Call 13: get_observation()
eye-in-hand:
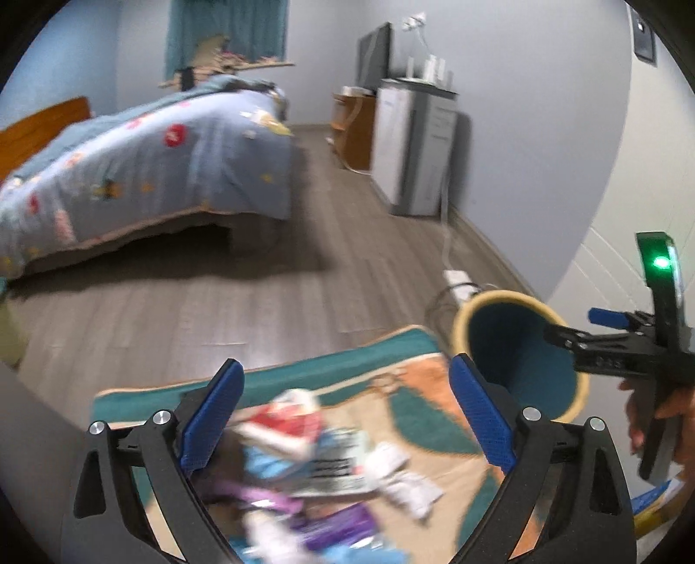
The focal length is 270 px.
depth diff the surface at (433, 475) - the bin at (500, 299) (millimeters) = -182
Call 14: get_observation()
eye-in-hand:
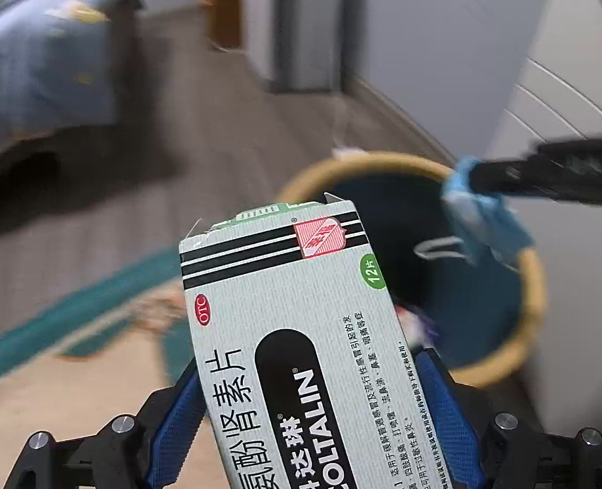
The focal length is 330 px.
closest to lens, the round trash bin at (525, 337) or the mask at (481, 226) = mask
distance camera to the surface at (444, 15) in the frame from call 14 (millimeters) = 555
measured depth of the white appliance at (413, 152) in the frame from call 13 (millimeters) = 970
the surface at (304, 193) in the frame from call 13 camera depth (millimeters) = 1288
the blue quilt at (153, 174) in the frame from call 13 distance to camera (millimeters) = 594
